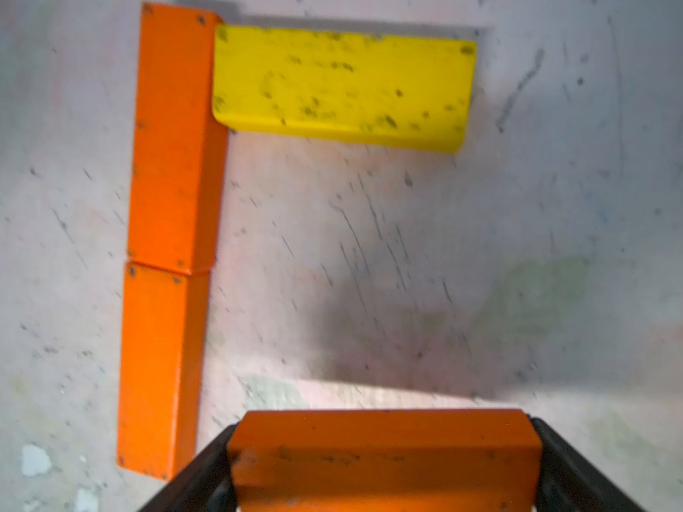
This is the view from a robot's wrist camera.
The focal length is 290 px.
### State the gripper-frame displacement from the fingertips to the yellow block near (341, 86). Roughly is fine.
left by 0.01 m, up by 0.10 m, forward by 0.05 m

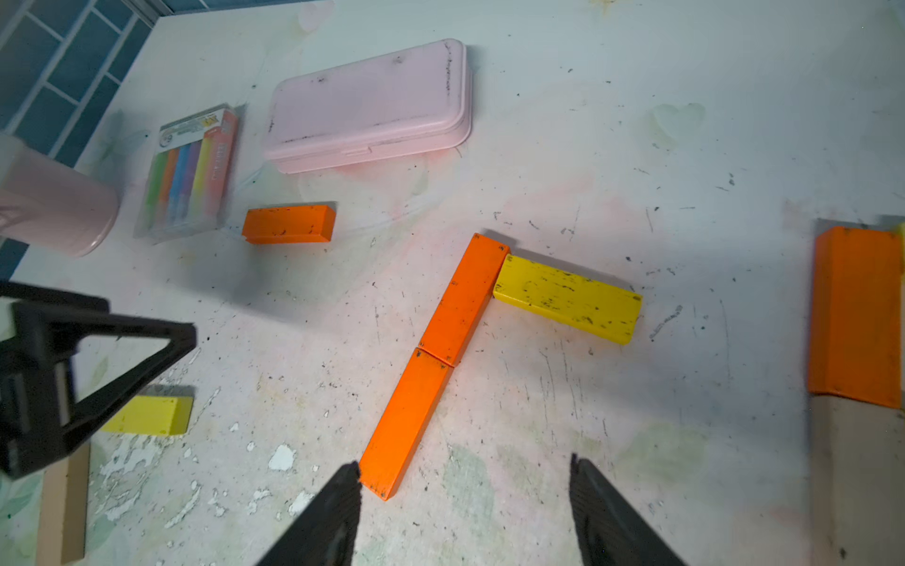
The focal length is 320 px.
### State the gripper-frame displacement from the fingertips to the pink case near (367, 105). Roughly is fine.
left by 0.08 m, up by 0.10 m, forward by 0.25 m

